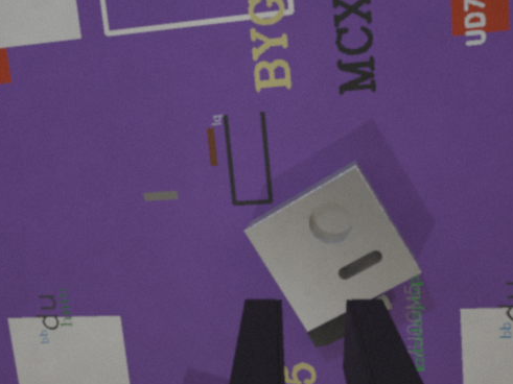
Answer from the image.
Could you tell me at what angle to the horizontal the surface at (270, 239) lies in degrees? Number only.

0

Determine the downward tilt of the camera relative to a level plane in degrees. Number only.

74

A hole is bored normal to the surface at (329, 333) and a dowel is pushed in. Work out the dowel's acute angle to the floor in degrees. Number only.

90

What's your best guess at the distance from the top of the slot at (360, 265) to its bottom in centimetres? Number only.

1

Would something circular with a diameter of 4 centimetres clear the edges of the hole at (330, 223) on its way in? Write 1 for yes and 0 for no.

0

